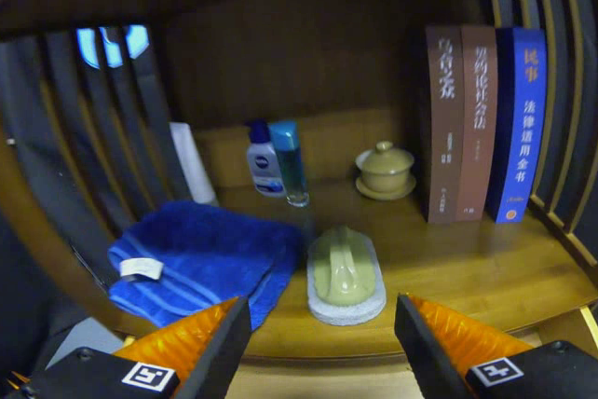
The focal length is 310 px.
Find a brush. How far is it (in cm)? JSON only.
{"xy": [345, 277], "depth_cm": 25.5}
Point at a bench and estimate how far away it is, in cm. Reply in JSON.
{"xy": [483, 272], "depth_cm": 27.5}
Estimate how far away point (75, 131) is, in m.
0.24
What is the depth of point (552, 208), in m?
0.30
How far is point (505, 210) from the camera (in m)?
0.33
